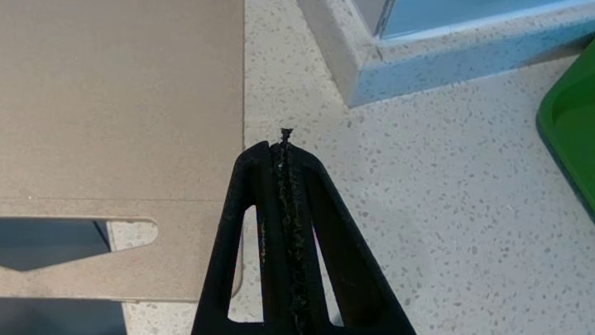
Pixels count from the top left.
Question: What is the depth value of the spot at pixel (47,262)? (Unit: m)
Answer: It's roughly 0.299m from the lens.

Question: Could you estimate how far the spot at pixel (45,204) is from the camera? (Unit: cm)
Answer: About 30.3cm.

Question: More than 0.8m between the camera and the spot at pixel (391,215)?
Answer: No

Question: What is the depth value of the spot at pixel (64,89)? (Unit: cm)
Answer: Roughly 34.2cm.

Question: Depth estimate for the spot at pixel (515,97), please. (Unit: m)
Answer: Maybe 0.379m.

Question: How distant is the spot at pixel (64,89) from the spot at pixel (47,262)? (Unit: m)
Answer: Approximately 0.119m.

